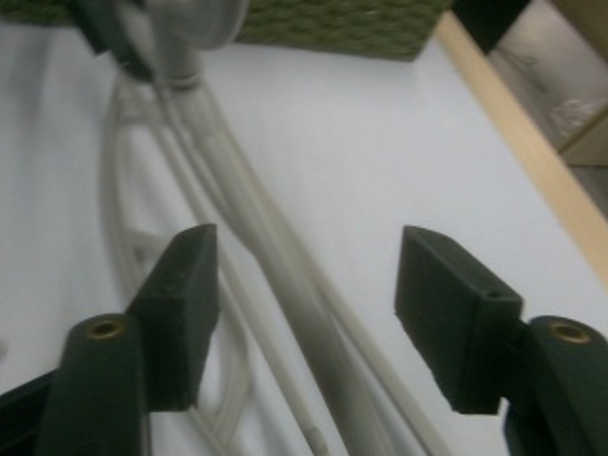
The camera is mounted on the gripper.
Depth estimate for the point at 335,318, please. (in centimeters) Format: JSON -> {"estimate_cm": 24.1}
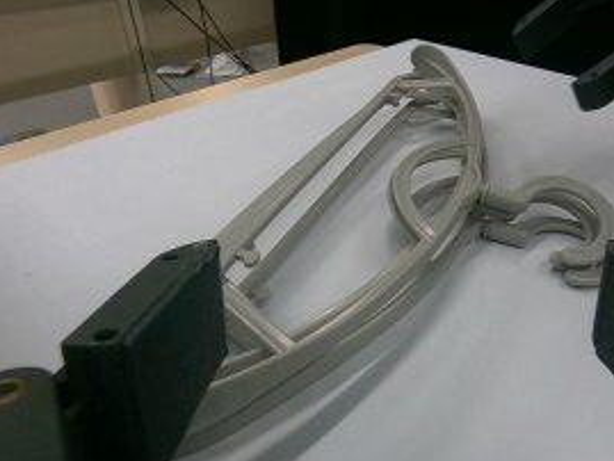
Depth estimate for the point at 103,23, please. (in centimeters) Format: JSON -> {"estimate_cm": 161.9}
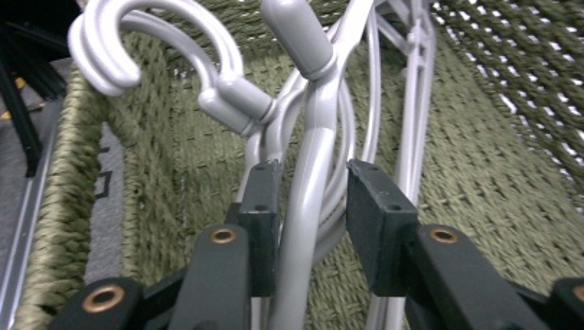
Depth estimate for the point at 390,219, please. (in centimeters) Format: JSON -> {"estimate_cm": 8.0}
